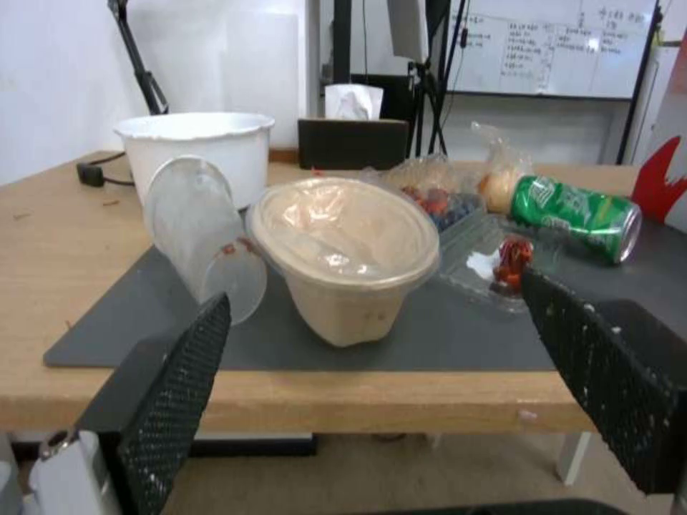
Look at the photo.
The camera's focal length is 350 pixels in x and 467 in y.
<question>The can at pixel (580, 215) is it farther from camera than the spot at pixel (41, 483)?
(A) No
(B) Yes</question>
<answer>B</answer>
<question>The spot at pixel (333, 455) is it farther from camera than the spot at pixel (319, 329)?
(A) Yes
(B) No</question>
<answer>A</answer>
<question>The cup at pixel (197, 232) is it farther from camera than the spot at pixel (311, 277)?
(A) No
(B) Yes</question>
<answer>B</answer>
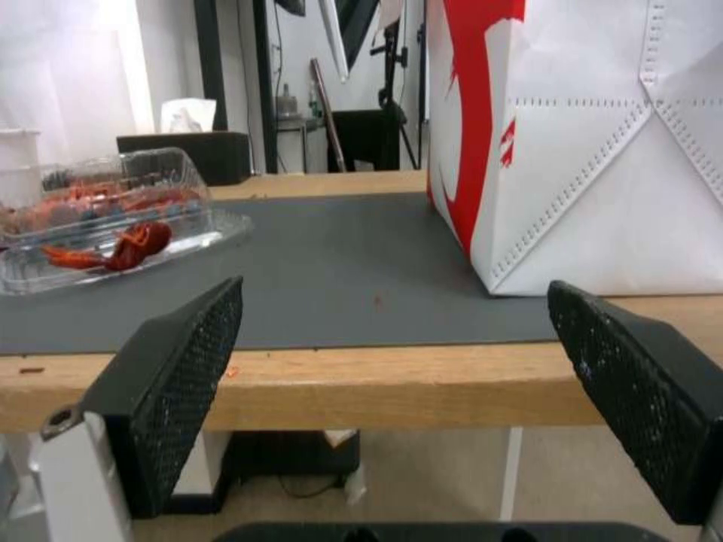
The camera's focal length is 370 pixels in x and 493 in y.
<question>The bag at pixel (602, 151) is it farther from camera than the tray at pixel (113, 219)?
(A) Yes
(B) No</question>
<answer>B</answer>
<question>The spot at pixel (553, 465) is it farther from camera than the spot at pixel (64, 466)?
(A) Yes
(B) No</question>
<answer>A</answer>
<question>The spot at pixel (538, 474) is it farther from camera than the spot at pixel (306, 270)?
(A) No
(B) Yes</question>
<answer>B</answer>
